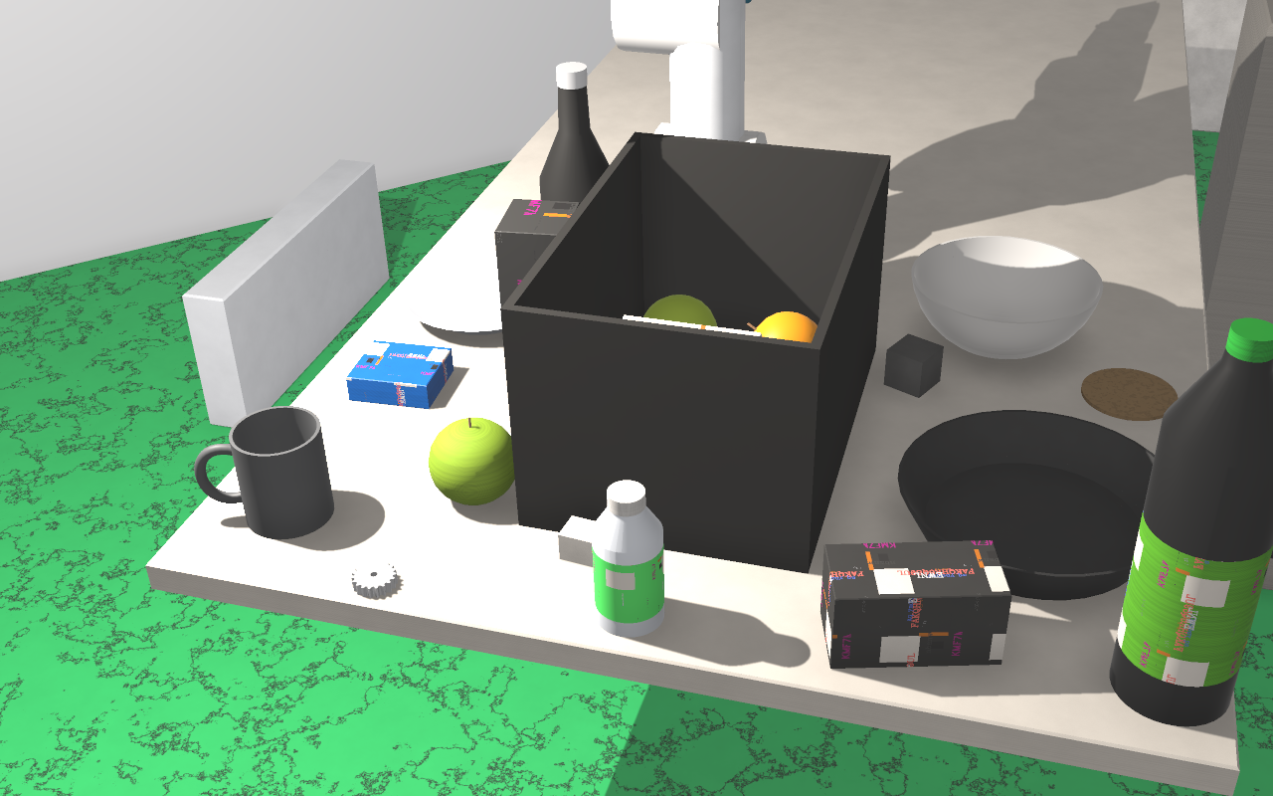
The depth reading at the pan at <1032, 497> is one hundred twenty-nine centimetres.
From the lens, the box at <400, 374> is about one hundred forty-four centimetres away.
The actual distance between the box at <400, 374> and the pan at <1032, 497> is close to sixty-two centimetres.
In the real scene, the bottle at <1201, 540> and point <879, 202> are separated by fifty centimetres, point to point.
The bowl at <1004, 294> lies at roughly one hundred fifty-seven centimetres from the camera.
